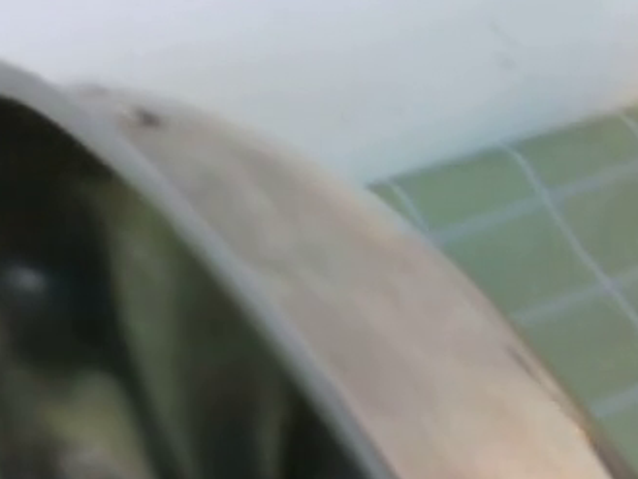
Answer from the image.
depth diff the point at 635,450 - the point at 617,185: -8 centimetres
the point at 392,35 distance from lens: 42 centimetres
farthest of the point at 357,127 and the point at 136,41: The point at 357,127
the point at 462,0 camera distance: 42 centimetres
